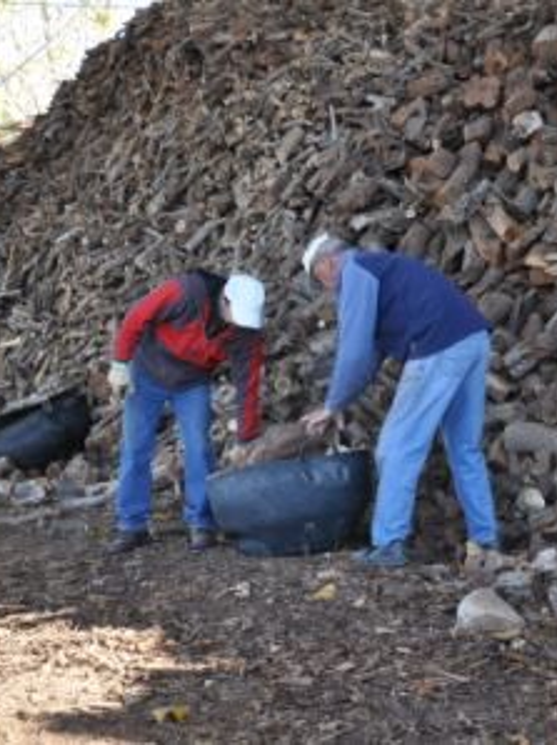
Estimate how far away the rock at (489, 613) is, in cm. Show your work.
Endpoints: (454, 621), (524, 621)
Actual size ≈ 25.4 cm
Size in pixels = 524 - 454 = 70 px
Focal length ≈ 1440 px
Distance from the camera = focal length × actual size / size in pixels = 1440 × 25.4 / 70 = 522.5 cm
